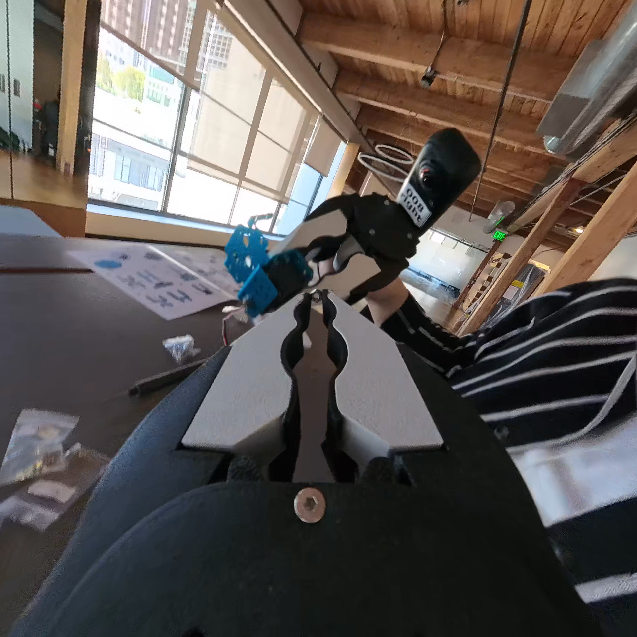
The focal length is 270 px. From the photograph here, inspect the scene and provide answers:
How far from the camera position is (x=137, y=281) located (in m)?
0.545

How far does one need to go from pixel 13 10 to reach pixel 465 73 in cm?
382.1

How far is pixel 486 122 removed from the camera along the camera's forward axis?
3871 mm

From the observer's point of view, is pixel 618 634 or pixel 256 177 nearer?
pixel 618 634

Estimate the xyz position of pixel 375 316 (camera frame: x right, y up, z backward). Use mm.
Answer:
(77, 3, -359)

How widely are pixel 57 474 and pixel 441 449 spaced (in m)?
0.314

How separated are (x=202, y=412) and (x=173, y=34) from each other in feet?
14.057

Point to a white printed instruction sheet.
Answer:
[155,275]

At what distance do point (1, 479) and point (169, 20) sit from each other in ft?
13.723

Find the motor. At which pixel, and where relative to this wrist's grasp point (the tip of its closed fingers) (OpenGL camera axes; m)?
[291, 275], offset (-0.019, 0.017, -0.041)

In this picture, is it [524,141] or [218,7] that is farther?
[524,141]

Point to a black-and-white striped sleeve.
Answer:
(517, 344)

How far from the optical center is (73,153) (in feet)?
7.347

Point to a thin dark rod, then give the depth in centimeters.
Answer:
(165,379), 34.4 centimeters

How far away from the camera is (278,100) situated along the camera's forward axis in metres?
4.273

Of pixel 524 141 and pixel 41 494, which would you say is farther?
pixel 524 141

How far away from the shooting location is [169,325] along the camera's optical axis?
0.464 metres

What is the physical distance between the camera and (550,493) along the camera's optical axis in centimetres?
19.3

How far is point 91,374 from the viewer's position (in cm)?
32.1

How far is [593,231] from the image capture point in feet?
5.984

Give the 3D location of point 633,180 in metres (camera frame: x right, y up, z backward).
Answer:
(2.013, 0.880, -1.706)

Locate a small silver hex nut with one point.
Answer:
[316,295]

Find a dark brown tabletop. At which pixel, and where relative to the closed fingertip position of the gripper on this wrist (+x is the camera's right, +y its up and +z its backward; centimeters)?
[69, 344], offset (-32.2, -4.8, -19.3)
